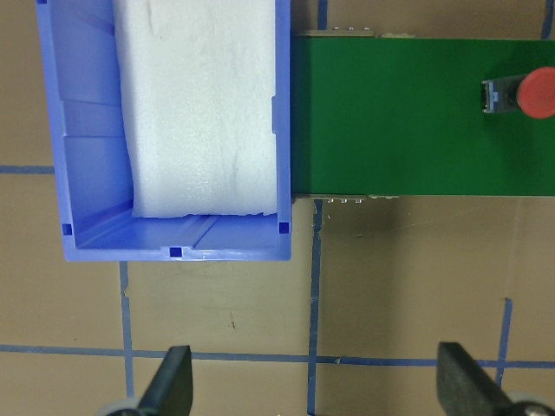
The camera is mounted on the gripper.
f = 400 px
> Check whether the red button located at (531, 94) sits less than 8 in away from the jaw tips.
No
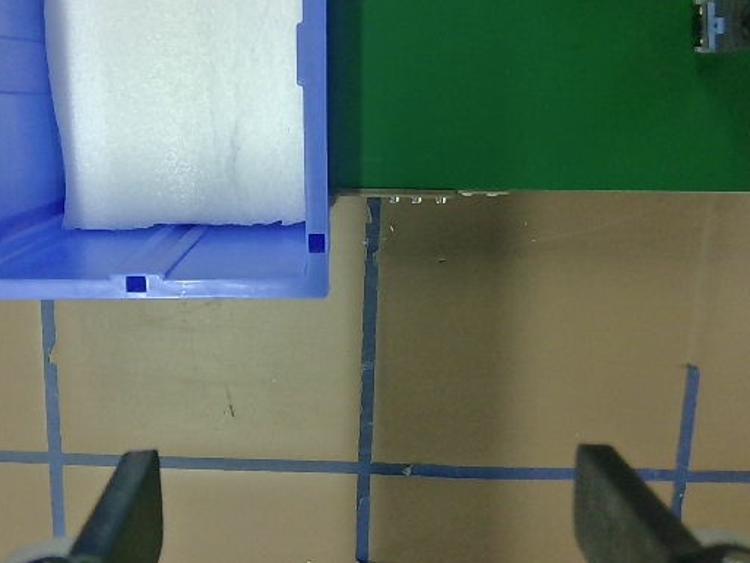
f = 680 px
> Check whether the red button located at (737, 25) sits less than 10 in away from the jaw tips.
No
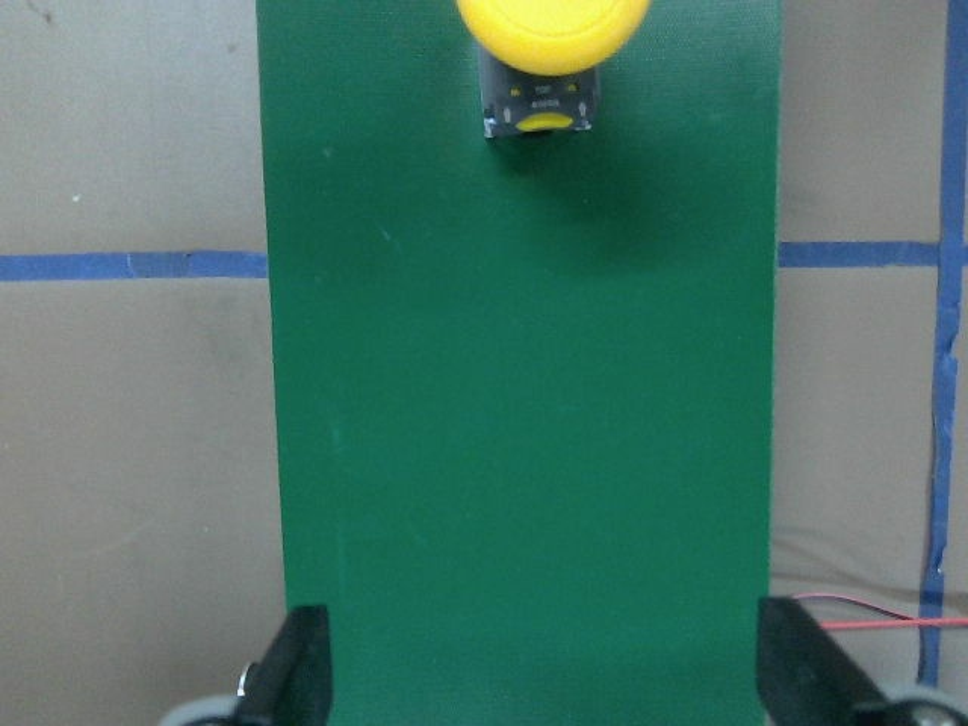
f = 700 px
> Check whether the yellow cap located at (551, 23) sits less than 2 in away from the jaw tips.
No
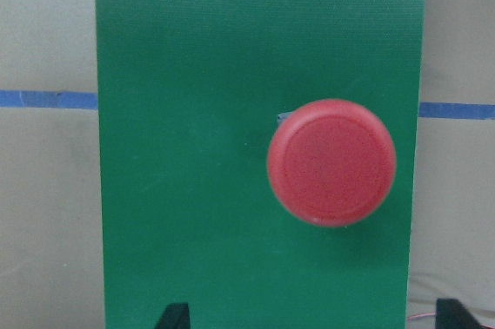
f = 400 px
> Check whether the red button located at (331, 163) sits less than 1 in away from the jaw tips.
No
